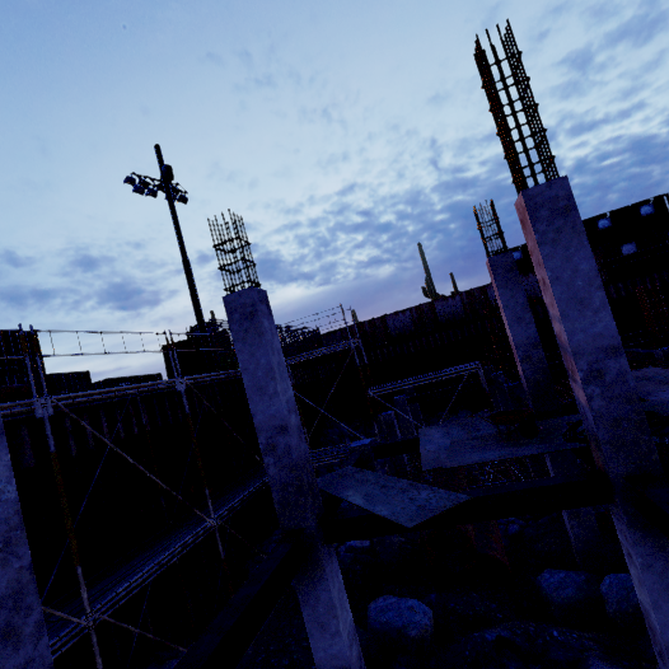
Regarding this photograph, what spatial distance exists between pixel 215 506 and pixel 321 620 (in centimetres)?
651

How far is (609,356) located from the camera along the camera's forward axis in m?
5.58

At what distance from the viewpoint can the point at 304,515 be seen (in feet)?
22.0

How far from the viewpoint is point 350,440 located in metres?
25.7

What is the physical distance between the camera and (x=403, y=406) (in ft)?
69.3

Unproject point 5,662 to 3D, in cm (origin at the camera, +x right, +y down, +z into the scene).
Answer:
(-191, 190, 228)

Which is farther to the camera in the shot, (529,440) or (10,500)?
(529,440)

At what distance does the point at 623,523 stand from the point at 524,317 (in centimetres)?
580

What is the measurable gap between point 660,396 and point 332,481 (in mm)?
7235

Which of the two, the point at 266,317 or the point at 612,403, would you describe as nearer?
the point at 612,403

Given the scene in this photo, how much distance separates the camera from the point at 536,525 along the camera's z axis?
570 inches

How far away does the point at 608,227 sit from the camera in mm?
31722

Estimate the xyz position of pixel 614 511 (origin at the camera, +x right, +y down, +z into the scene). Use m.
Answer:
(4.00, 2.54, 5.85)

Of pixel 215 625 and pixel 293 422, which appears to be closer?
pixel 215 625

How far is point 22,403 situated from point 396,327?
26351 millimetres

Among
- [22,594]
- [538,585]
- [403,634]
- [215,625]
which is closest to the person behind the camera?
[22,594]

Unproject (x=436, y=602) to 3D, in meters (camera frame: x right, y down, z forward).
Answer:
(2.47, 6.50, 9.78)

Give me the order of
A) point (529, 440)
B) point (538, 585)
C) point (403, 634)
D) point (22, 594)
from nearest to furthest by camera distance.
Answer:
point (22, 594)
point (529, 440)
point (403, 634)
point (538, 585)

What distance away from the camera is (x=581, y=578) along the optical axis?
32.1ft

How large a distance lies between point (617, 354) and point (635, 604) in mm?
6335

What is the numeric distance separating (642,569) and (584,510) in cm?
518

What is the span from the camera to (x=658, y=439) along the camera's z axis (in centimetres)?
644

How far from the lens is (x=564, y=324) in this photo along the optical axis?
5730 mm
